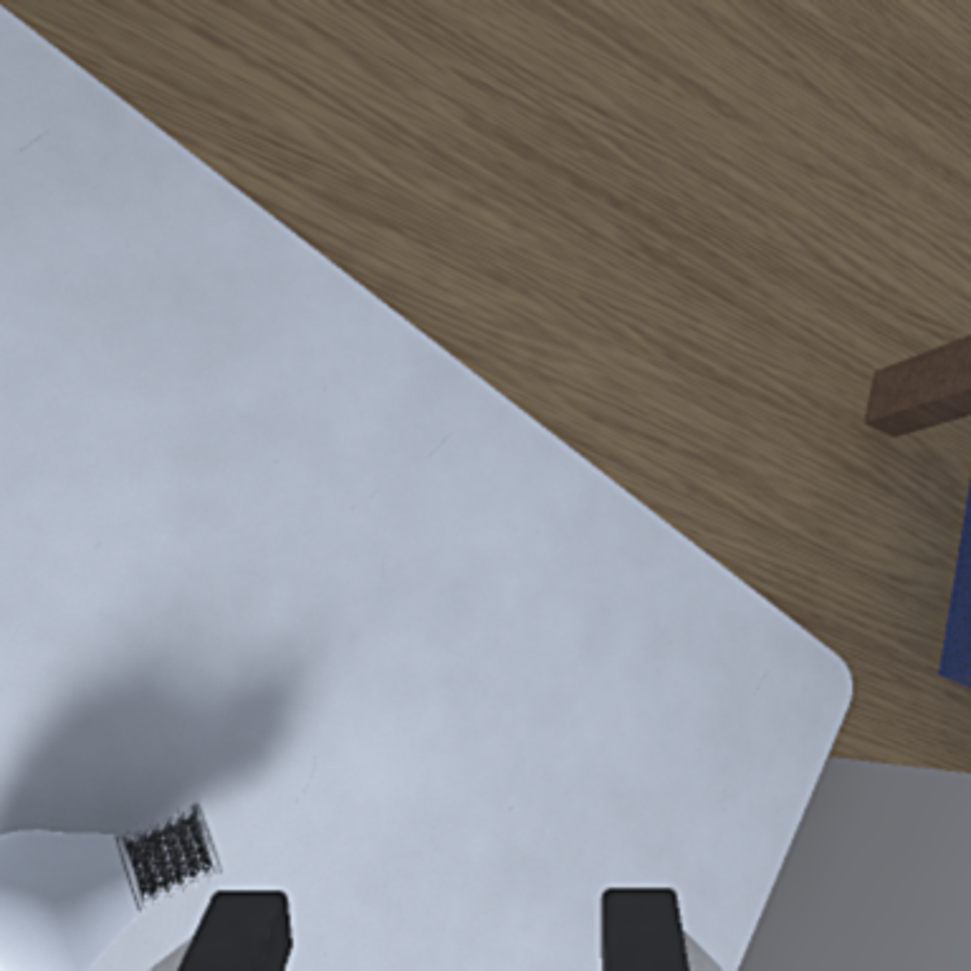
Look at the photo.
the bulb L-R distance from jaws: 13.5 centimeters to the left
TCP lateral offset to point 6,605: 17.6 centimeters to the left
Image vertical correction to aim the gripper at point 125,921: down
point 115,704 left or right of hand: left
point 125,921 side-to-side offset relative to the gripper: 12.2 centimeters to the left
